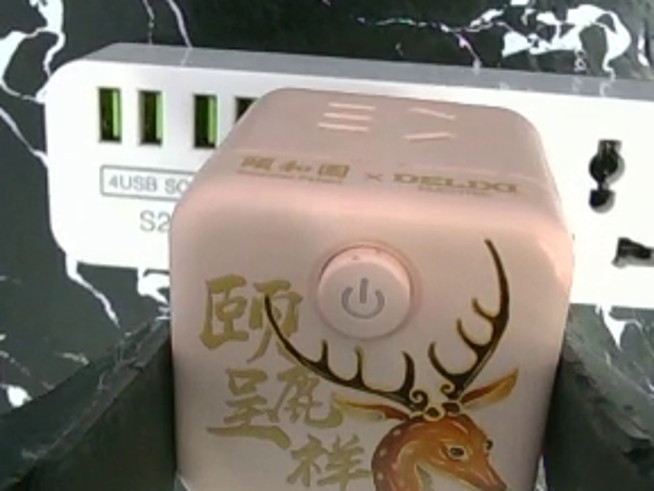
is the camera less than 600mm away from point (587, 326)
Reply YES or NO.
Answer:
YES
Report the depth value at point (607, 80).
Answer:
211mm
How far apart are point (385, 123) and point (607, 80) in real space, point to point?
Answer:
89mm
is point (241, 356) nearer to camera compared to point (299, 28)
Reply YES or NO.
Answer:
YES
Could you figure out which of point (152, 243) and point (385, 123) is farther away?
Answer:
point (152, 243)
